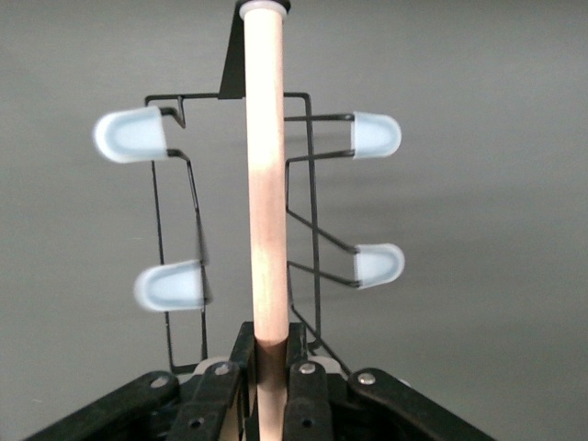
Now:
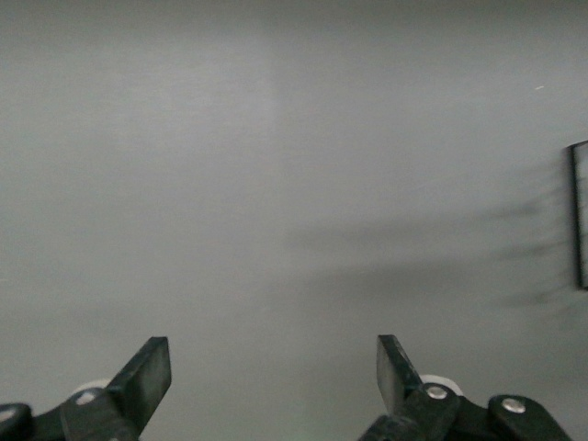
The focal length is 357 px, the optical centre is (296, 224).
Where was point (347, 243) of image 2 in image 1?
[465, 210]
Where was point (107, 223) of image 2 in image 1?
[241, 188]
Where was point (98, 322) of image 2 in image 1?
[225, 280]
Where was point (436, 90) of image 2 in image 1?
[570, 61]
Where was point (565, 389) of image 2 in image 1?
out of view
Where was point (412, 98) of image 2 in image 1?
[544, 70]
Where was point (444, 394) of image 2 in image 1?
on the gripper
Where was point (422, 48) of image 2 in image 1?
[562, 17]
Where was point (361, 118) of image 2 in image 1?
[492, 89]
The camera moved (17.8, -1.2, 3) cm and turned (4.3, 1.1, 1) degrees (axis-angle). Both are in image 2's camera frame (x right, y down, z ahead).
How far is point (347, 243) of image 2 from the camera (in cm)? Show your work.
In image 1: (465, 210)
Lens distortion: small
With the camera's turn undone = (465, 210) rotated by (-4.3, -1.1, -1) degrees = (457, 234)
Shift in x = 457 - 347 = 110 px
Pixels from centre = 457 - 296 = 161 px
Depth = (focal length × move right - pixels from centre × move ahead) / shift = (357 × 17.8 - 161 × 3) / 110 = (6354.6 - 483) / 110 = 5871.6 / 110 = 53.4 cm
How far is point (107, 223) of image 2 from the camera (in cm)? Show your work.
In image 1: (241, 188)
Lens distortion: small
With the camera's turn undone = (241, 188) rotated by (-4.3, -1.1, -1) degrees = (234, 216)
Shift in x = 234 - 107 = 127 px
Pixels from centre = 234 - 296 = -62 px
Depth = (focal length × move right - pixels from centre × move ahead) / shift = (357 × 17.8 - (-62) × 3) / 127 = (6354.6 - (-186)) / 127 = 6540.6 / 127 = 51.5 cm
